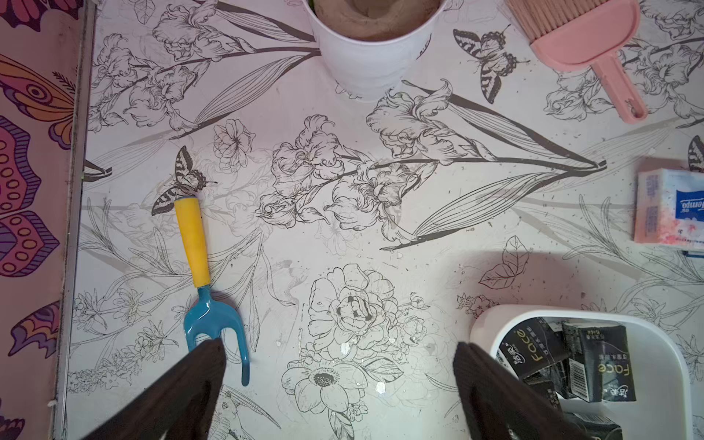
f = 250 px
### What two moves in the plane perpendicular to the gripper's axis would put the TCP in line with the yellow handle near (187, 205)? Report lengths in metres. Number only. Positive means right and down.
[-0.185, 0.034]

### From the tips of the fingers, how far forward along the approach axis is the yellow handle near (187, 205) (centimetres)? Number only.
20.6

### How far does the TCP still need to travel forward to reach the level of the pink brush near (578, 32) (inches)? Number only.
11.3

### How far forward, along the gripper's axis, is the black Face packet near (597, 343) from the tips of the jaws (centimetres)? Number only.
9.4

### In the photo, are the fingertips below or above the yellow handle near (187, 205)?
below

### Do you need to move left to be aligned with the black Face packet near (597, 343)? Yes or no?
no

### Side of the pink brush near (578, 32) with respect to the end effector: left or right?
right

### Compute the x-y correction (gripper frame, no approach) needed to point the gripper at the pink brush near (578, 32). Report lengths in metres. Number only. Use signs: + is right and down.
[0.278, -0.137]

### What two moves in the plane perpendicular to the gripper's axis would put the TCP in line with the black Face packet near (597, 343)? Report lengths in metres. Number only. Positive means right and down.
[0.240, 0.116]

